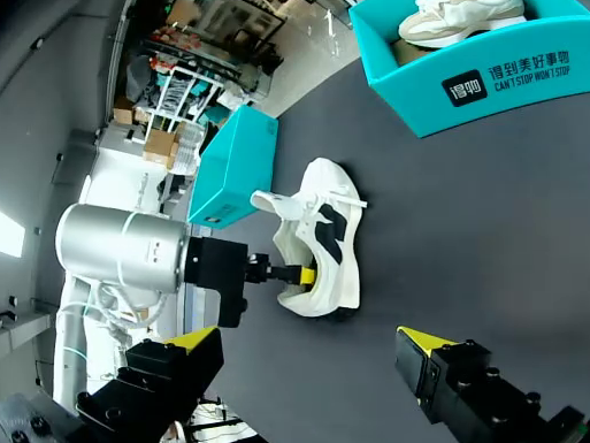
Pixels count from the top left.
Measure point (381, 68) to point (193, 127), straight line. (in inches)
121.6 in
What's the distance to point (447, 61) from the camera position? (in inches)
7.5 in
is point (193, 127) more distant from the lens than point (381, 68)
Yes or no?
yes
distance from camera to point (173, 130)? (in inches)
154.0 in
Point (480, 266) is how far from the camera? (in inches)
9.0 in
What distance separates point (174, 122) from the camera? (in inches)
147.0 in
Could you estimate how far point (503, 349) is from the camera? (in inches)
6.8 in
